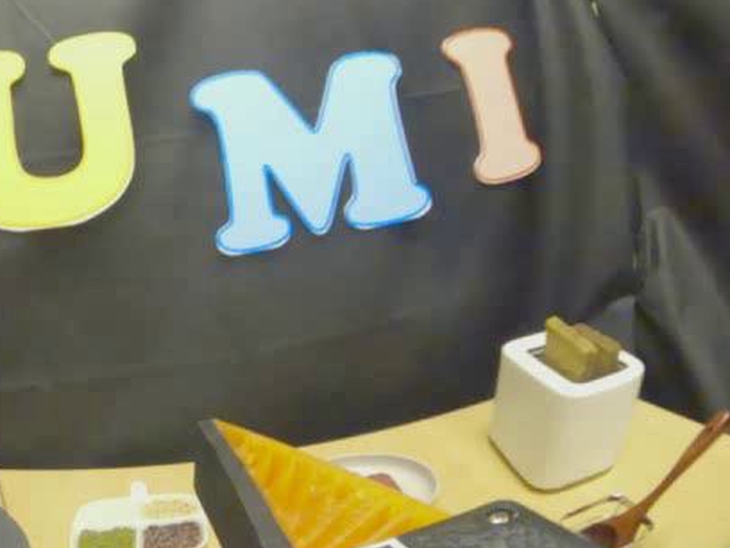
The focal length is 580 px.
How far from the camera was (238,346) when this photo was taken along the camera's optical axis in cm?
87.4

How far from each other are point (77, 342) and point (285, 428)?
376 mm

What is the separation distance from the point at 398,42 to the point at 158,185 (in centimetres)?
51.7

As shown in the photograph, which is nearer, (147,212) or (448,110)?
(147,212)

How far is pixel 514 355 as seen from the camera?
2.399 feet

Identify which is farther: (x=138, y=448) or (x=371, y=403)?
(x=371, y=403)

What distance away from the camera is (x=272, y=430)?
2.997 ft

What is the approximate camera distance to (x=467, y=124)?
1011 mm

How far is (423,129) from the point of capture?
0.975 meters

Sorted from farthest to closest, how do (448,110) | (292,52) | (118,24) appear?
(448,110) → (292,52) → (118,24)

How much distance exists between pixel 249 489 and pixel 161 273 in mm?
751

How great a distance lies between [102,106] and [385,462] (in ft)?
2.345

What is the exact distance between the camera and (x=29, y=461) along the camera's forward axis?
763 mm

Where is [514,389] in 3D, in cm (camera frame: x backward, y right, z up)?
(-69.9, 20.4, -16.4)

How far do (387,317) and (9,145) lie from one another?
684 millimetres

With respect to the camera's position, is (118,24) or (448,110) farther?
(448,110)

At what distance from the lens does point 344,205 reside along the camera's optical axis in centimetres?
92.4

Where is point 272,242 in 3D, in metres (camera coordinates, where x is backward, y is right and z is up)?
(-0.880, -0.145, 0.056)

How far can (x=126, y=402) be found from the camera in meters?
0.814

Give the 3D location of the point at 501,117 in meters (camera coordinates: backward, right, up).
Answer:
(-1.041, 0.281, 0.300)

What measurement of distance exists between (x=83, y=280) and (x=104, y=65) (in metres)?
0.380

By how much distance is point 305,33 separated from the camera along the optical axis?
88.8cm

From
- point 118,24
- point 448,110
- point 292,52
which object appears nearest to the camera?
point 118,24
